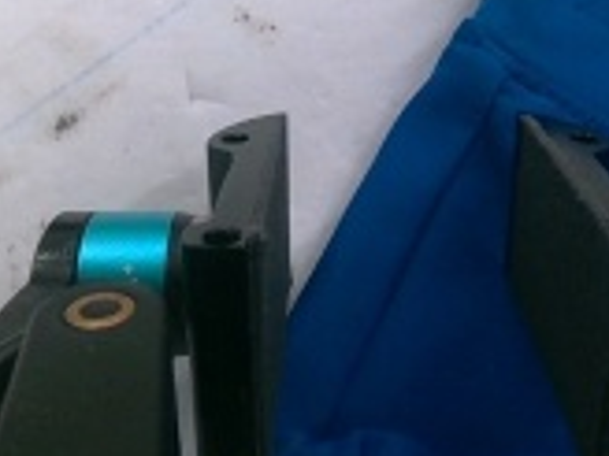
Q1. Of point (254,420) and point (83,157), which is a longer way from the camera?
Options: point (83,157) | point (254,420)
A1. point (83,157)

Q2. how far away is point (466,139) from the camera in this shot
Options: 0.11 metres | 0.06 metres | 0.02 metres | 0.03 metres
A2. 0.11 metres

Q3. what is distance of point (324,383) to the camera
Options: 0.10 metres | 0.19 metres
A3. 0.10 metres

Q4. Can you tell if point (287,309) is more than 0.06 metres away from the camera?
Options: Yes | No
A4. Yes

Q5. What's the z-distance of point (317,383) from the camera?
Options: 0.05 metres | 0.10 metres | 0.22 metres
A5. 0.10 metres

Q6. Estimate how far from the lens point (514,5) is.
Options: 0.19 metres | 0.12 metres
A6. 0.12 metres

